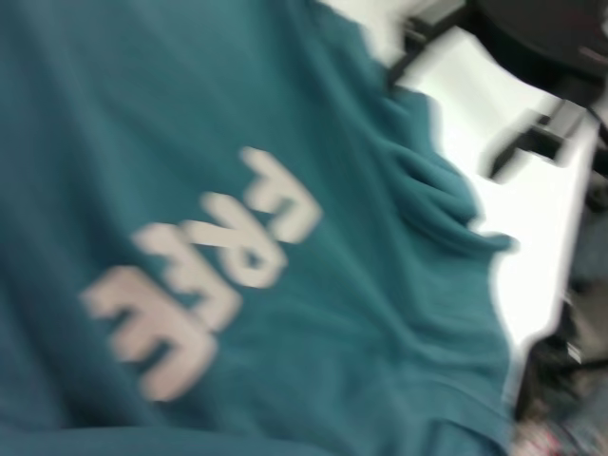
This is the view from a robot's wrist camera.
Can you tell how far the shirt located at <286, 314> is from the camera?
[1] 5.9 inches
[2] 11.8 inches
[2]
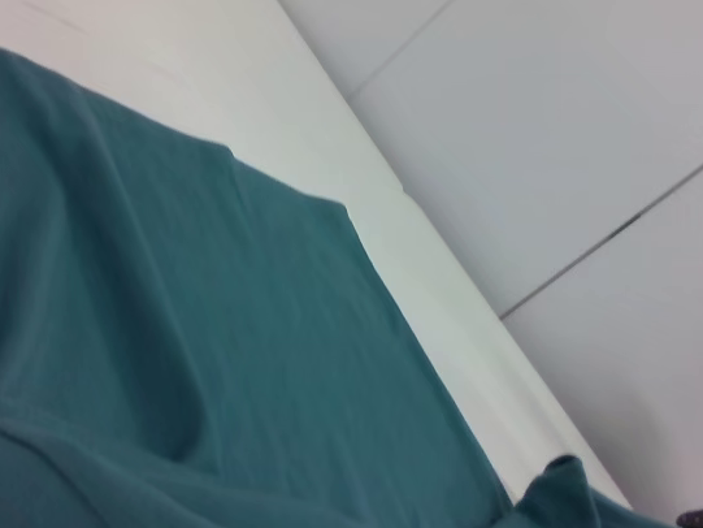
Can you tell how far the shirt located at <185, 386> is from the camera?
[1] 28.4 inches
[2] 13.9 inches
[2]
